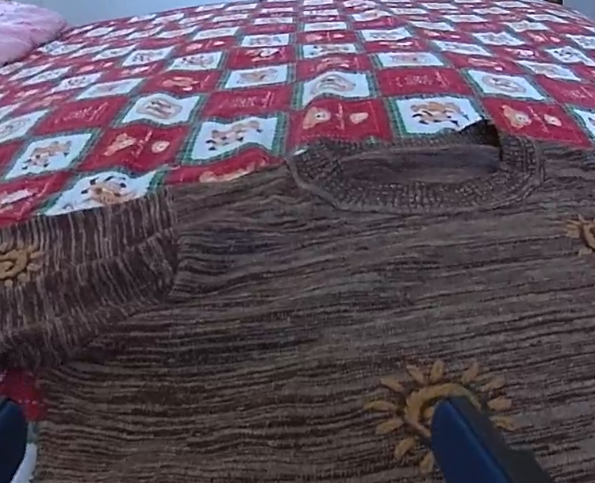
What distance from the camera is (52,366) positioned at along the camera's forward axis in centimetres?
20.0

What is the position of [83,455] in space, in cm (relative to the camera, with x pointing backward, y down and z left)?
(-16.3, 8.4, 8.2)

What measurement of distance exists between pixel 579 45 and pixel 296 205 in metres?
0.692

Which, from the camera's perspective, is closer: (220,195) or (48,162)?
(220,195)

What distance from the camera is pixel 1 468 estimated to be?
8.2 centimetres

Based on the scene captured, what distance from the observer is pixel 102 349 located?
0.674 feet

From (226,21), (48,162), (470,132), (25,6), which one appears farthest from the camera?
(25,6)

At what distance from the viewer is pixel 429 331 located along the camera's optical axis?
0.205 metres

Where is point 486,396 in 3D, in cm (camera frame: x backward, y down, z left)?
(-17.4, 5.9, -7.6)

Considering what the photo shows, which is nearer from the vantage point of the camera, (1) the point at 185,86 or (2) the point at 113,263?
(2) the point at 113,263

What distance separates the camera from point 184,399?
0.188 metres

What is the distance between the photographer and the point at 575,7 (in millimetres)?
3287

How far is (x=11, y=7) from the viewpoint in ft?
3.631

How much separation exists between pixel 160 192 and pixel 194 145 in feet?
0.341

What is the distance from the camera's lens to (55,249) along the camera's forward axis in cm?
28.6

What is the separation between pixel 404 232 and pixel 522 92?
0.320 m

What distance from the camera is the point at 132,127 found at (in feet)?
1.527

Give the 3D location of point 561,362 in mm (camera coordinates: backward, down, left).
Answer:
(-183, 50, -116)

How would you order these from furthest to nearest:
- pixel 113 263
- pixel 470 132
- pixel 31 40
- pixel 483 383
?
pixel 31 40 > pixel 470 132 > pixel 113 263 > pixel 483 383

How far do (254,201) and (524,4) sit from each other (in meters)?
1.074

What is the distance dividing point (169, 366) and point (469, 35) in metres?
0.741

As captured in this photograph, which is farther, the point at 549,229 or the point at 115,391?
the point at 549,229
